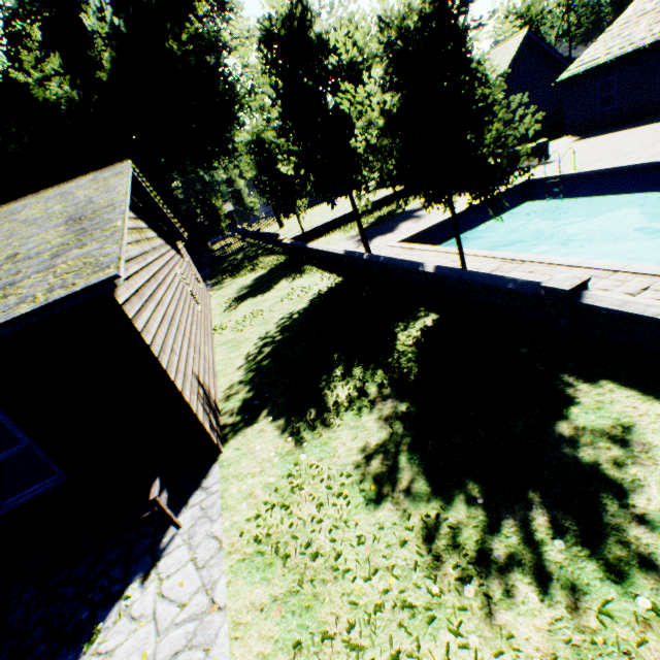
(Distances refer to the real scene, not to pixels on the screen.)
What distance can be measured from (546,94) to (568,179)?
73.5 feet

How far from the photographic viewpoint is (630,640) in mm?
2355

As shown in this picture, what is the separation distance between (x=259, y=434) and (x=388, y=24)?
8.19 meters

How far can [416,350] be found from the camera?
6.46 m

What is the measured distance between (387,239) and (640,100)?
17115mm

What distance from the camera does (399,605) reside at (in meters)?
2.97

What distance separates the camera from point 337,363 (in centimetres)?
707

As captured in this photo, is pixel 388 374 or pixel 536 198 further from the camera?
pixel 536 198

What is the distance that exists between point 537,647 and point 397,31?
9110 mm

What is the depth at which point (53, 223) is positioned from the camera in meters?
5.50

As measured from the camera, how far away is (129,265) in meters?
6.14

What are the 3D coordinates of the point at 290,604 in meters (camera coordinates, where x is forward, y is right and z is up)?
(3.37, -0.41, -2.81)

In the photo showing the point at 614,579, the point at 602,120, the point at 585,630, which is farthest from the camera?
the point at 602,120

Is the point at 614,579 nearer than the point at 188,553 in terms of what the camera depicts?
Yes

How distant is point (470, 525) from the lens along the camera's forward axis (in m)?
3.40

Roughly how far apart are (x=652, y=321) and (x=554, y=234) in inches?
544

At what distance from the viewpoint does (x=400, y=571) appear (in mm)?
3266

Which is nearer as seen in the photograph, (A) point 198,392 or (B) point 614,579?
(B) point 614,579

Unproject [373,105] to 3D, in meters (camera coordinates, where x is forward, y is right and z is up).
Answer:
(6.22, 0.83, 4.23)

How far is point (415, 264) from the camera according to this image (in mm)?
8516

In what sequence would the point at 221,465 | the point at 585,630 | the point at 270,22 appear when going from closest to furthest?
the point at 585,630 < the point at 221,465 < the point at 270,22

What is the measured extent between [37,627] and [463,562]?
535cm

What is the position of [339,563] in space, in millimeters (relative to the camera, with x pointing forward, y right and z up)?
(3545, 105, -2509)
